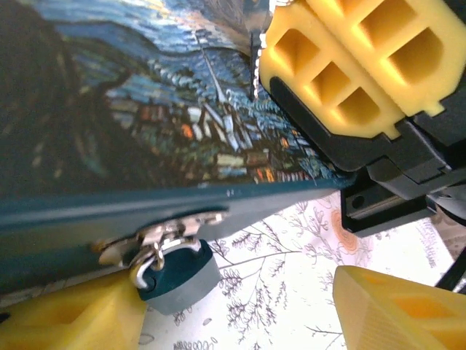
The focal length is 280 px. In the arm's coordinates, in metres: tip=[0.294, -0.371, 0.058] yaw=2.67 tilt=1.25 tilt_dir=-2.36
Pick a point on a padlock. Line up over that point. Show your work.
Padlock: at (190, 273)
Spot straight below the gripper: (174, 304)
Offset right in the picture ≈ -0.022 m, ignoring height (the point only appears right of the landing spot because of the viewpoint)
Offset up in the picture ≈ -0.005 m, ignoring height (the point only appears above the landing spot because of the viewpoint)
Picture right, in the arm's axes = (cos(yaw), sin(yaw)) = (cos(2.67), sin(2.67)) = (-0.891, 0.454)
Picture up, in the arm's axes = (-sin(yaw), cos(yaw)) = (-0.454, -0.891)
Move = offset right × picture right + offset up × picture up = -0.022 × (-0.891, 0.454) + (-0.005) × (-0.454, -0.891) = (0.022, -0.006) m
New position = tip + move = (0.294, -0.371) + (0.022, -0.006) = (0.316, -0.377) m
Length of the move = √(0.022² + (-0.006)²) = 0.023 m
Lined up to begin with (within 0.02 m)? 0.023 ≥ 0.02, so no
